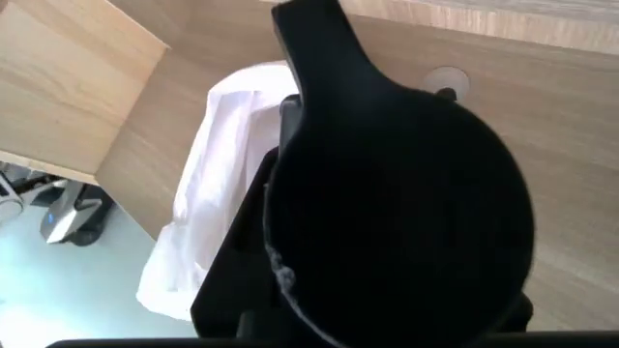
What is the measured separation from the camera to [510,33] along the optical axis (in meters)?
0.336

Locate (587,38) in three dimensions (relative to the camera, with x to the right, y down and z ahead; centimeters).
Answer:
(26.1, -12.7, 29.0)

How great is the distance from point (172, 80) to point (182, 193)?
0.319 m

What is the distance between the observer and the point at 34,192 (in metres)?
1.622

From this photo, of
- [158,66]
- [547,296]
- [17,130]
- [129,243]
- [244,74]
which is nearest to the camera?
[547,296]

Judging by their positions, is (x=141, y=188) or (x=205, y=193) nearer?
(x=205, y=193)

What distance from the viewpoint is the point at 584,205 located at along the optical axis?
0.951ft

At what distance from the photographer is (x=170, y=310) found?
37.6 cm

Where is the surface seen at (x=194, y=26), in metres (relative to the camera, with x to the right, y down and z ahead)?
(-0.242, -0.313, 0.664)

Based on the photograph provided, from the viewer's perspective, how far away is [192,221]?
1.442 ft

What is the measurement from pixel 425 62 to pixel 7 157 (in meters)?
0.712

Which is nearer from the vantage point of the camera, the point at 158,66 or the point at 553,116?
the point at 553,116

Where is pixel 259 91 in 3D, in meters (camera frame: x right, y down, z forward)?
(-0.063, -0.107, 0.407)

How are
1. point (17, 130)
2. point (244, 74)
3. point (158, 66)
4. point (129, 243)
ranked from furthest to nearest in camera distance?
point (129, 243)
point (158, 66)
point (17, 130)
point (244, 74)

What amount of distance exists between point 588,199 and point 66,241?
6.832 feet

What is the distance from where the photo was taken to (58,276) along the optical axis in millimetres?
1826

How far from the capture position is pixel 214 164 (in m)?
0.430

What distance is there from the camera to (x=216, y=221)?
0.454 metres

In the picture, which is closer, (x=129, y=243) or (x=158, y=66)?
(x=158, y=66)

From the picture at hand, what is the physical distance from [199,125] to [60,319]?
184.9 cm

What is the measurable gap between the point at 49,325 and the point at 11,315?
1.424ft

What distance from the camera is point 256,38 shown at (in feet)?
1.850

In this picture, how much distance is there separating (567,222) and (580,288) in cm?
5.8
